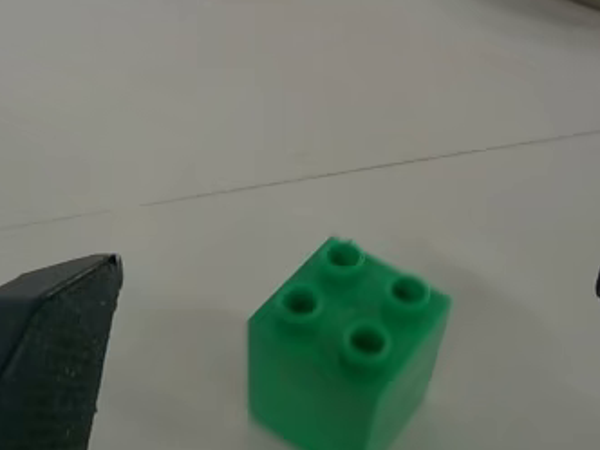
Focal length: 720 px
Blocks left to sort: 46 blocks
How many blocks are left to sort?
46 blocks
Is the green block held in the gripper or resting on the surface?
Resting on the surface
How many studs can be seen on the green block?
Four
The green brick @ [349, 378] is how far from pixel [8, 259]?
About 12 cm.
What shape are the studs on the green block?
Round, with hollow centres
